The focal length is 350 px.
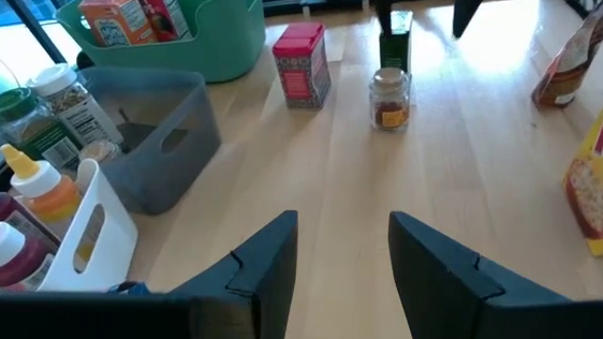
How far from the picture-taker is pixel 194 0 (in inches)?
22.65

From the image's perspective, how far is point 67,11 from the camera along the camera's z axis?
19.55 inches

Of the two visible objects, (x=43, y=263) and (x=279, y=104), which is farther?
(x=279, y=104)

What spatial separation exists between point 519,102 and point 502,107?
0.02 metres

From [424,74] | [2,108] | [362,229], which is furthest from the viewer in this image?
[424,74]

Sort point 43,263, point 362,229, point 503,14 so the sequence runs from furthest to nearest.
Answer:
1. point 503,14
2. point 362,229
3. point 43,263

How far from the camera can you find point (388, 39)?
35.6 centimetres

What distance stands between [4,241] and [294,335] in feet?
0.64

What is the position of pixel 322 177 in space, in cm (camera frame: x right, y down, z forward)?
(2.1, 0.8, 34.3)

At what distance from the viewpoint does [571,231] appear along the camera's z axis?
256 millimetres

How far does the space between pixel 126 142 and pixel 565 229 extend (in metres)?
0.46

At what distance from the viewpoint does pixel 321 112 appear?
418mm

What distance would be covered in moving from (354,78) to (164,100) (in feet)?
0.79

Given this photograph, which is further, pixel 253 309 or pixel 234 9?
pixel 234 9

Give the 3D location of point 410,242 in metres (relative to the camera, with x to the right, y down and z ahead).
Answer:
(0.027, 0.018, 0.085)

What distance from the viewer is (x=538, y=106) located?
0.36 meters

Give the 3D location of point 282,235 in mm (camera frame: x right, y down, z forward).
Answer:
(-5, 16, 85)

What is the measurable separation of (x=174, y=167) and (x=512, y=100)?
14.27 inches

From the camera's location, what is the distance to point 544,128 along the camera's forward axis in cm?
33.4

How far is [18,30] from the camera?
3.53 m

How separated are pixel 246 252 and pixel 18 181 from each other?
26.4 centimetres

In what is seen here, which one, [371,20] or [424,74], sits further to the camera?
[371,20]

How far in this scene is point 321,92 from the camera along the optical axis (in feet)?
1.37
